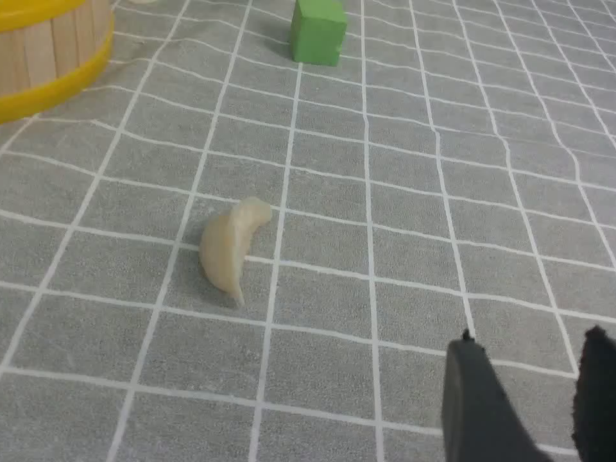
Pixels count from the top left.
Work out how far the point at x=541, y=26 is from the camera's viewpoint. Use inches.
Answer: 23.6 in
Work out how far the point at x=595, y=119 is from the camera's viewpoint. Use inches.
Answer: 18.6 in
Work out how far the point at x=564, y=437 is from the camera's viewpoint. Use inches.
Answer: 9.7 in
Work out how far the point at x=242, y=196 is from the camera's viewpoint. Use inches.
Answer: 12.5 in
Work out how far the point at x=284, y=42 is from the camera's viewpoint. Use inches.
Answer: 18.0 in
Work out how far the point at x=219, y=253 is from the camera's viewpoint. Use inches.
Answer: 10.5 in
